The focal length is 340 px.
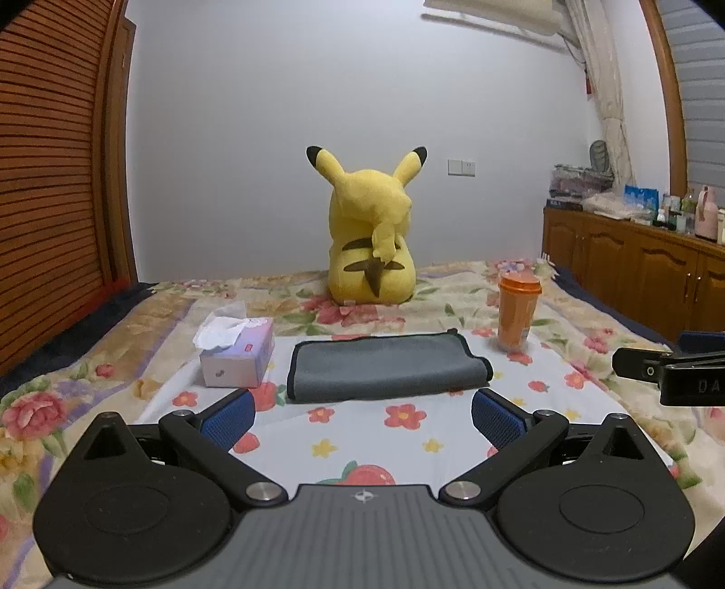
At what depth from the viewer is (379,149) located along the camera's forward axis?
1.66 m

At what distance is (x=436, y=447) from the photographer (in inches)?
14.10

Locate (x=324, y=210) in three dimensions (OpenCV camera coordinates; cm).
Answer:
(-22.7, -55.4, 174.7)

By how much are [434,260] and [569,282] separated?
0.97 metres

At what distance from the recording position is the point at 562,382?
0.47 m

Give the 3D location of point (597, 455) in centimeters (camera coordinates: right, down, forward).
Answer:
(5.7, 3.5, 6.3)

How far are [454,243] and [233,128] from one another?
4.644 feet

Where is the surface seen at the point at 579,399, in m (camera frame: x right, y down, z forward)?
(0.316, 0.127, 0.418)

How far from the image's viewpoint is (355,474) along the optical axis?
320mm

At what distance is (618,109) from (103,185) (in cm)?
237.6

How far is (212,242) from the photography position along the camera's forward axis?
68.03 inches

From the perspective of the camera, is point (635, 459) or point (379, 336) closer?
point (635, 459)

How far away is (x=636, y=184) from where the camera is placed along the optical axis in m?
1.34

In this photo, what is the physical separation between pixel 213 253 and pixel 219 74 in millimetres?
1050

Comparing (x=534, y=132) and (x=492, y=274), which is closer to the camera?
(x=492, y=274)

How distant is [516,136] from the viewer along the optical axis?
5.505ft

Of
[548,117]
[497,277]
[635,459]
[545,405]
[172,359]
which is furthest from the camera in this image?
[548,117]

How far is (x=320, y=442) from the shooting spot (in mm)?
368

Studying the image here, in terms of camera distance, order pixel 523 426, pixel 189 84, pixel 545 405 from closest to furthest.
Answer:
1. pixel 523 426
2. pixel 545 405
3. pixel 189 84

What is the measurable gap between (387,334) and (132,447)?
0.64m

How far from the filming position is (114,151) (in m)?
1.31

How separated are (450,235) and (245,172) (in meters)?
1.20
